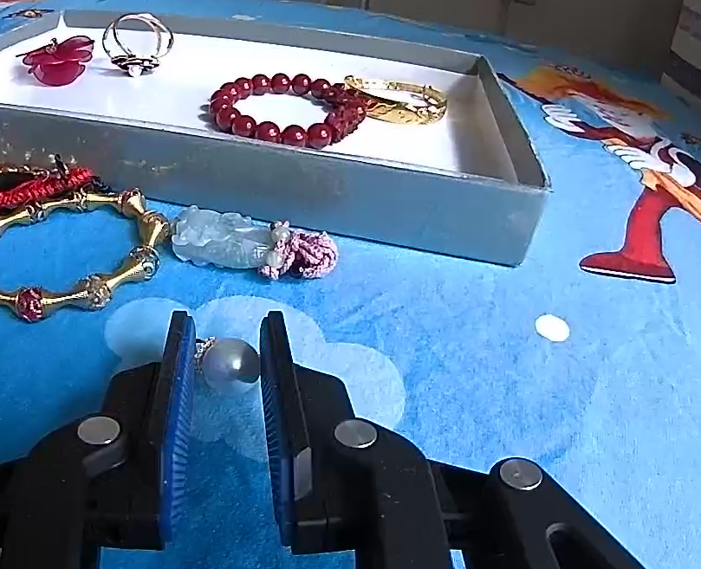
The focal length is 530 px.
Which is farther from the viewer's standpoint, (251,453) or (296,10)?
(296,10)

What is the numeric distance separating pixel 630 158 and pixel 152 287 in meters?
0.29

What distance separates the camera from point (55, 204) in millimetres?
169

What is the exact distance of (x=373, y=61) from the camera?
31.2 centimetres

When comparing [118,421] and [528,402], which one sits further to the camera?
[528,402]

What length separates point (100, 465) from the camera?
0.217 ft

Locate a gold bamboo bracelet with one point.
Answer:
(58, 255)

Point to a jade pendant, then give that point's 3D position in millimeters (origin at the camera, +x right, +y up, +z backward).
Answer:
(223, 239), at (-39, 14, -163)

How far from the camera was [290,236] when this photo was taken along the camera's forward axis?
165 millimetres

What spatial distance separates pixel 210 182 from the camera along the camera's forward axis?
183 millimetres

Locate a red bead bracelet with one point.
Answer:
[282, 109]

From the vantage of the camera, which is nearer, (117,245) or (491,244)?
(117,245)

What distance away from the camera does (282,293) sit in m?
0.17

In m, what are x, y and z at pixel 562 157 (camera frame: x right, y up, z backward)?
(0.125, 0.067, -0.286)

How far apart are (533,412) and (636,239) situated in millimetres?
130

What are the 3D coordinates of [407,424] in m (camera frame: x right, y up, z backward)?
(0.016, -0.036, -0.135)

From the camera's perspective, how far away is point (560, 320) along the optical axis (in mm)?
176

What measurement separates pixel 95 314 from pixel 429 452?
100 millimetres

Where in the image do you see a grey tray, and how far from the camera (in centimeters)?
(223, 169), 17.8 centimeters

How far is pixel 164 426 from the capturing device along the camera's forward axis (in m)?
0.07

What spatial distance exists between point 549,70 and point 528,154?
292 mm
